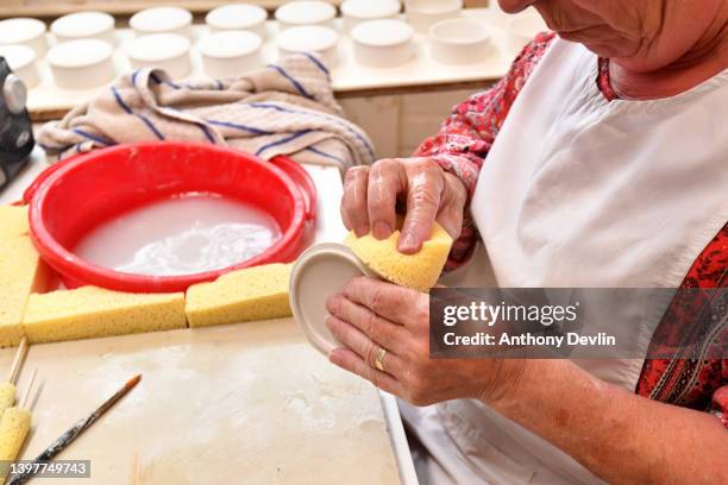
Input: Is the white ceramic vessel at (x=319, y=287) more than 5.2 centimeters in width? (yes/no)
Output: Yes.
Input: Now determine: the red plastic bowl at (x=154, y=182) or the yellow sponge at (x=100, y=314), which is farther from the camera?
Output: The red plastic bowl.
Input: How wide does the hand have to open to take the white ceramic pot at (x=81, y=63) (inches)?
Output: 3.5 inches.
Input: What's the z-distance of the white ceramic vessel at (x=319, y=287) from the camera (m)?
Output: 0.978 meters.
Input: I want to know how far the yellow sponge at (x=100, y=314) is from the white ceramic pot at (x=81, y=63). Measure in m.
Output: 0.496 meters.
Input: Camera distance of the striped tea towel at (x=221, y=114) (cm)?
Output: 134.3 centimeters.
